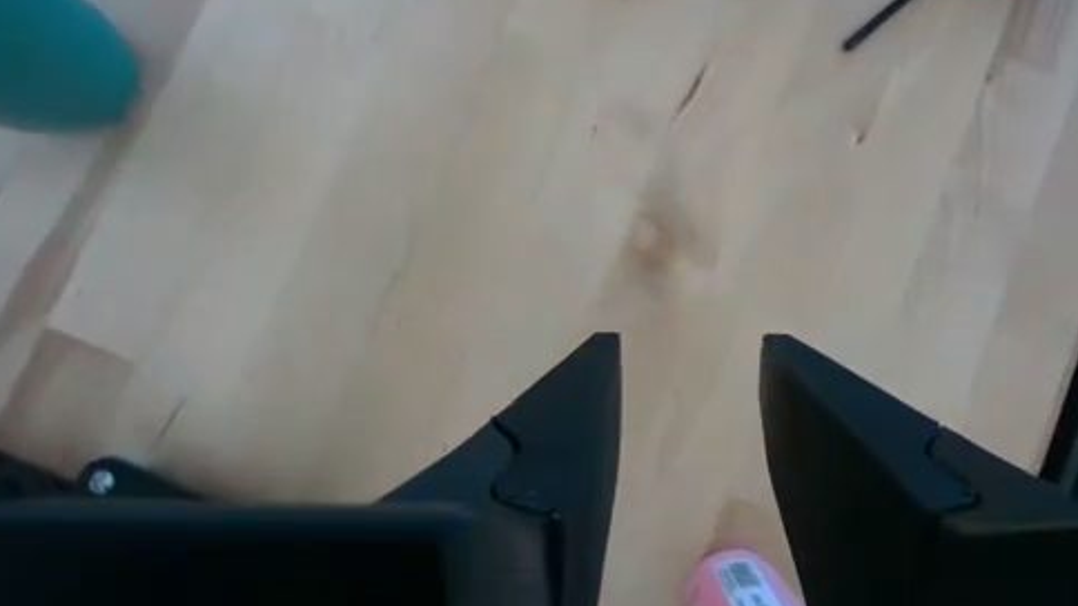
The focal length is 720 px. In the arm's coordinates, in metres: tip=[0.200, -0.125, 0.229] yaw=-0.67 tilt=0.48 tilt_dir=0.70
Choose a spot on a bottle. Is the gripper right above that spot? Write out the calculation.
Bottle: at (749, 595)
Spot straight below the gripper: (593, 336)
Gap right in the image: about 0.060 m
Gap up in the image: about -0.103 m
Image right, in the arm's axes = (cos(yaw), sin(yaw)) = (cos(-0.67), sin(-0.67)) = (0.784, -0.621)
Image up, in the arm's axes = (-sin(yaw), cos(yaw)) = (0.621, 0.784)
Move = gap right * image right + gap up * image up = 0.060 * (0.784, -0.621) + (-0.103) * (0.621, 0.784) = (-0.017, -0.118) m
Target = tip + move = (0.200, -0.125) + (-0.017, -0.118) = (0.183, -0.243) m
Length of the move = sqrt((-0.017)^2 + (-0.118)^2) = 0.119 m
Lined up (within 0.02 m)? 0.119 >= 0.02, so no
